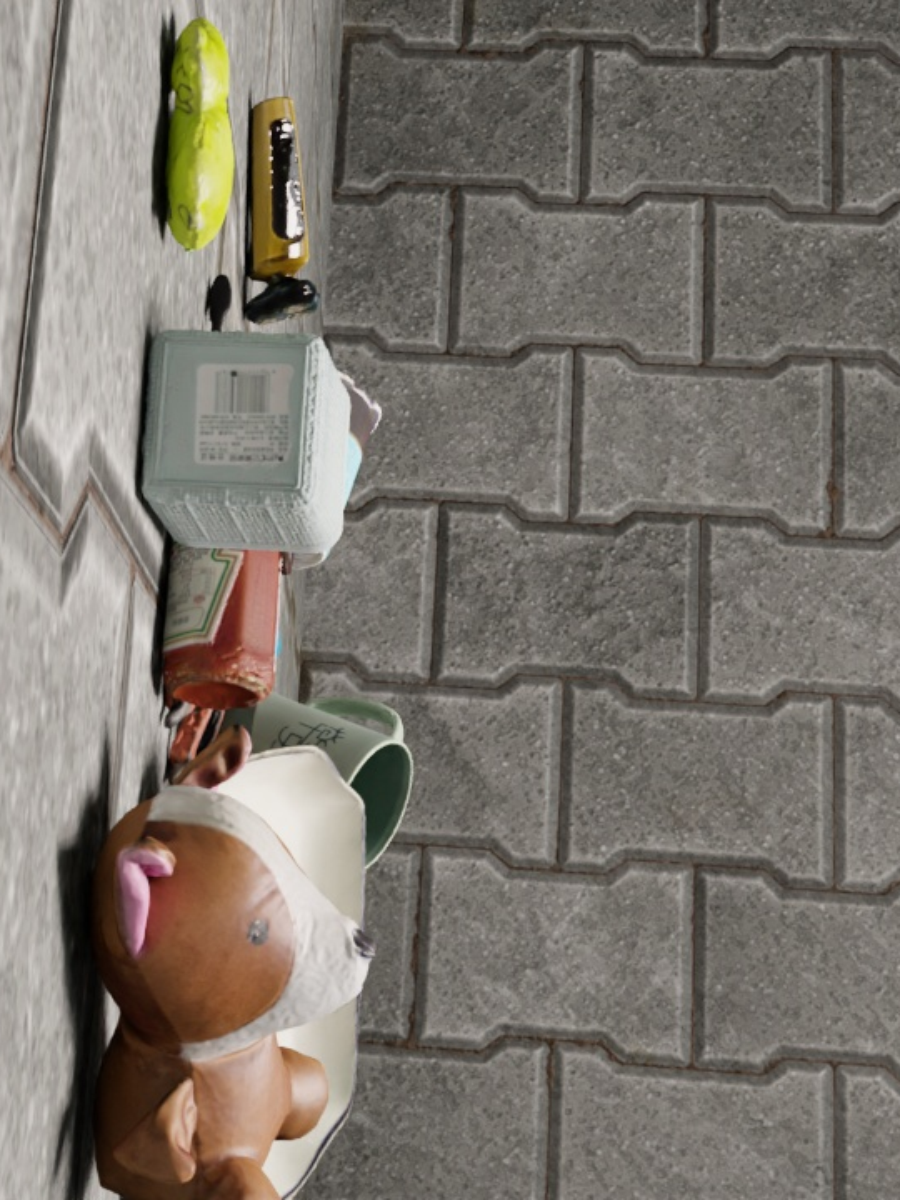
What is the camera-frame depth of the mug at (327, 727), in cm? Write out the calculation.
Edges: (228, 713), (377, 860)
Physical span across the view ≈ 12.5 cm
Span in the image = √((377 − 228)² + (860 − 713)²) = 209 px
Focal length ≈ 1530 px
Depth = focal length × physical span / span in the image = 1530 × 12.5 / 209 = 91.5 cm
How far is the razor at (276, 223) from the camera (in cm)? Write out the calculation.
Edges: (279, 97), (279, 321)
Physical span across the view ≈ 16.8 cm
Span in the image = 321 − 97 = 224 px
Depth = focal length × physical span / span in the image = 1530 × 16.8 / 224 = 114.8 cm
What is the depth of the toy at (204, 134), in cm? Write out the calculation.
Edges: (198, 17), (198, 251)
Physical span across the view ≈ 10.7 cm
Span in the image = 251 − 17 = 234 px
Depth = focal length × physical span / span in the image = 1530 × 10.7 / 234 = 70.0 cm
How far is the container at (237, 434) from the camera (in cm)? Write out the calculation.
Edges: (297, 334), (299, 567)
Physical span across the view ≈ 10.9 cm
Span in the image = √((299 − 297)² + (567 − 334)²) = 233 px
Depth = focal length × physical span / span in the image = 1530 × 10.9 / 233 = 71.6 cm
